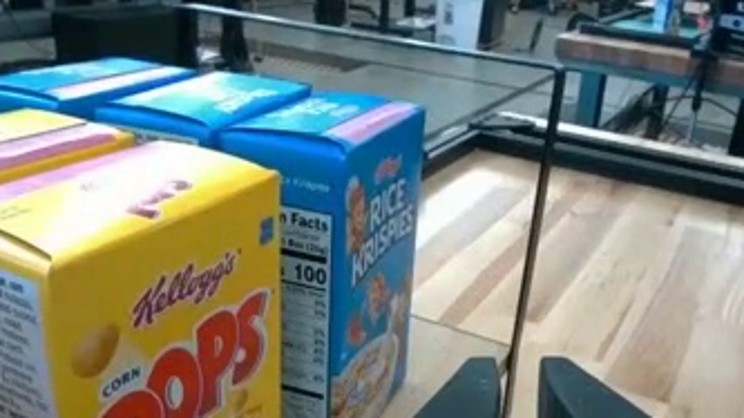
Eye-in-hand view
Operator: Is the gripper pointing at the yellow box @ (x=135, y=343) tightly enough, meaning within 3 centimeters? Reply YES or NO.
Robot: NO
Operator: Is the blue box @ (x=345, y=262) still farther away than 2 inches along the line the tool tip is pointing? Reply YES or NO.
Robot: YES
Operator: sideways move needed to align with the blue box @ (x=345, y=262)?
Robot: About 1.8 inches to the left, I think.
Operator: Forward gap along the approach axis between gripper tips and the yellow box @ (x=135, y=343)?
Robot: Close to 1.9 inches.
